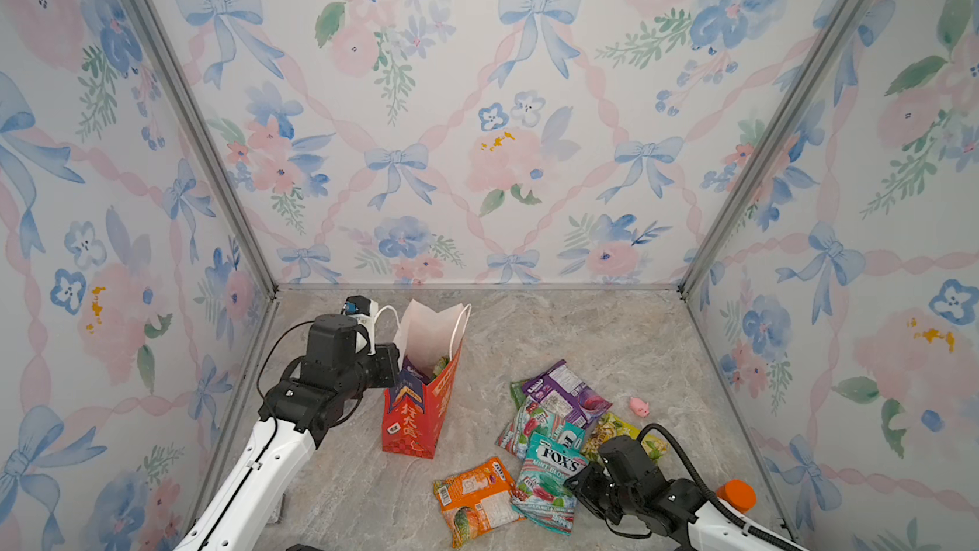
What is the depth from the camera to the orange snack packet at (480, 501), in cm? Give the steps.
Real span ≈ 16.0 cm
Opposite edges: (441, 515), (518, 487)
Span in pixels = √((518 - 441)² + (515 - 487)²) = 82 px
Focal length ≈ 440 px
Depth = focal length × real span / span in pixels = 440 × 16.0 / 82 = 85.9 cm
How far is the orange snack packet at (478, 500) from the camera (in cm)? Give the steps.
Real span ≈ 12.0 cm
Opposite edges: (467, 469), (489, 531)
Span in pixels = √((489 - 467)² + (531 - 469)²) = 66 px
Depth = focal length × real span / span in pixels = 440 × 12.0 / 66 = 80.0 cm
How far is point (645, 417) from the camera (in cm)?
96.9
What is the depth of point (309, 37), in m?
0.801
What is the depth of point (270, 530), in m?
0.824
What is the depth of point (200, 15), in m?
0.767
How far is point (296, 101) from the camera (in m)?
0.886
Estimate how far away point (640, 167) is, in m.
0.994
